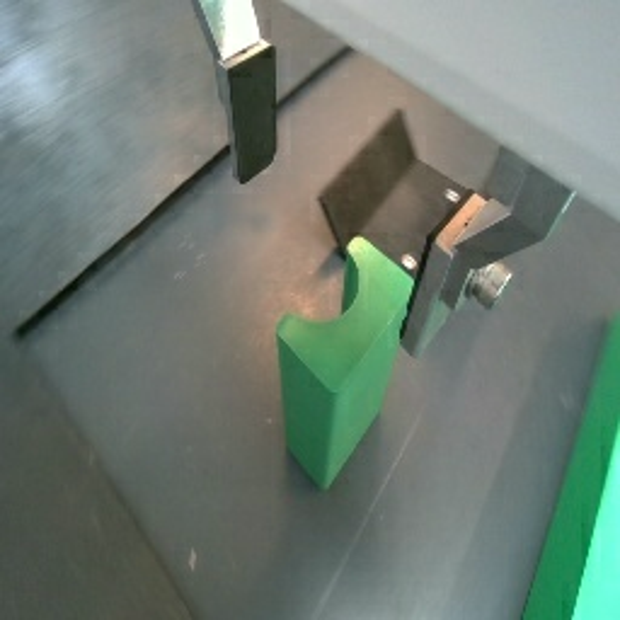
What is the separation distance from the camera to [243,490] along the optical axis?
231 mm

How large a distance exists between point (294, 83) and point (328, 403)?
0.332 m

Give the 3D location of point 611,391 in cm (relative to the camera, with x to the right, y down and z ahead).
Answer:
(18.7, 3.6, 22.8)

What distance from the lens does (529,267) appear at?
0.310 m

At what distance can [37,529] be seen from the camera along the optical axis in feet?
0.594

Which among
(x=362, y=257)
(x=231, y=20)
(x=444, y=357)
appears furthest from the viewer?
(x=444, y=357)

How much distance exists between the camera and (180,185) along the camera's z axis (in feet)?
1.113

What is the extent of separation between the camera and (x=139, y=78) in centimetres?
32.2

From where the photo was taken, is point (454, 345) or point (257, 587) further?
point (454, 345)

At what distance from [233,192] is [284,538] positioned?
0.753ft

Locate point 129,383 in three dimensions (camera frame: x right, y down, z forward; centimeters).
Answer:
(-12.0, 3.7, 26.2)

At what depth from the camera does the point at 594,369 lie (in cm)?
26.8

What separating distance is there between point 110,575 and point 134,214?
210 millimetres

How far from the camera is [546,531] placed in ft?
0.723

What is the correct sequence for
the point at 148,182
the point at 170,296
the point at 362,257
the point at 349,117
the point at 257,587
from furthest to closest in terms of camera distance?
1. the point at 349,117
2. the point at 148,182
3. the point at 170,296
4. the point at 257,587
5. the point at 362,257

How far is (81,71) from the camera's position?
29.9 centimetres

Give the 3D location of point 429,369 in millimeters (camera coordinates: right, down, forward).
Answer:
(90, 30, 268)

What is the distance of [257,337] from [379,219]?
0.131 m

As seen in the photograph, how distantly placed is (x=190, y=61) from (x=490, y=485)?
0.355 m

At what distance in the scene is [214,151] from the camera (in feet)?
1.167

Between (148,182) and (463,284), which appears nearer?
(463,284)

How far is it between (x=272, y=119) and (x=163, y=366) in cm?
16.8

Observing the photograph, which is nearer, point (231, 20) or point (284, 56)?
point (231, 20)
